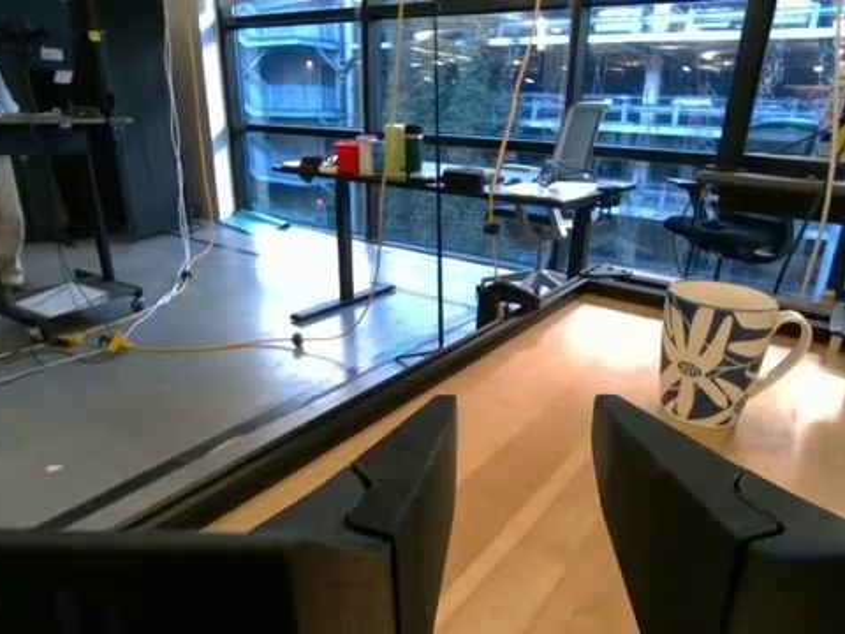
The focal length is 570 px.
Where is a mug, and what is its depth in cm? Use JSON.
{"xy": [724, 317], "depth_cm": 43.5}
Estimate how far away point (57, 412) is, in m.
2.019
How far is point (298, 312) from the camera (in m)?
2.973
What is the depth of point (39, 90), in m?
3.117
